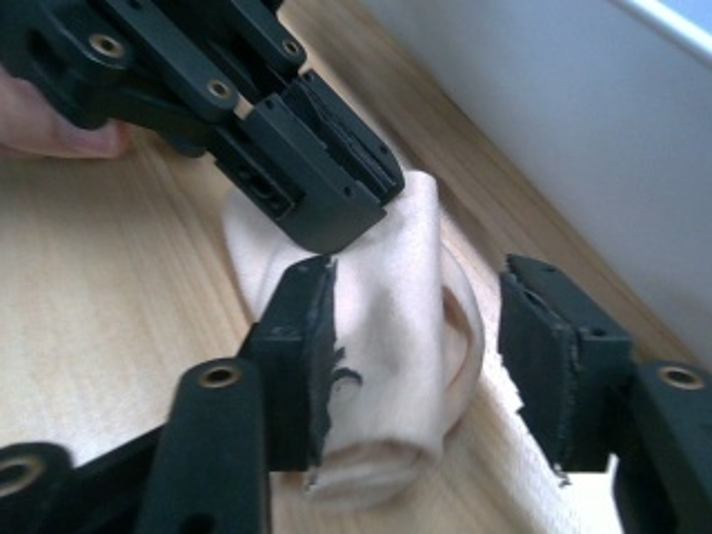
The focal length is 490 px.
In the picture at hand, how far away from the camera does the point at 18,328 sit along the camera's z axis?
6.48 inches

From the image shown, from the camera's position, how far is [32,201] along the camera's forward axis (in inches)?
7.54

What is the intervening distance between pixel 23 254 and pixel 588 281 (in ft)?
0.634

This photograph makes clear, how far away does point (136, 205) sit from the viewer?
182 mm

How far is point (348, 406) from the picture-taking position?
0.302 feet

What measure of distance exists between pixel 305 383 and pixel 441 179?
0.115m

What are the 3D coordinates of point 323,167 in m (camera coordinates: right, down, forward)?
(-0.007, -0.023, 0.113)

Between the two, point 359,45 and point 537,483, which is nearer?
point 537,483

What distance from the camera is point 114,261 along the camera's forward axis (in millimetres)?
172

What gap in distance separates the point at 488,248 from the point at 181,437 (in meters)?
0.116

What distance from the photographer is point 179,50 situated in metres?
0.102

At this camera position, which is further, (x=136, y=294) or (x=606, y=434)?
(x=136, y=294)

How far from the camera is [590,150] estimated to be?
11.6cm

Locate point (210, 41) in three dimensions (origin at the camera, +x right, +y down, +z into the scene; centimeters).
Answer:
(-3.7, -5.8, 12.6)

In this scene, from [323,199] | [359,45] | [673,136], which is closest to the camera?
[673,136]

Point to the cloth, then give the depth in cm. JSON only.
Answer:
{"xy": [408, 323], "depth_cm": 9.3}

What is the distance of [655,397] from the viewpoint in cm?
5.9

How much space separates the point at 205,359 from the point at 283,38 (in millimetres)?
94
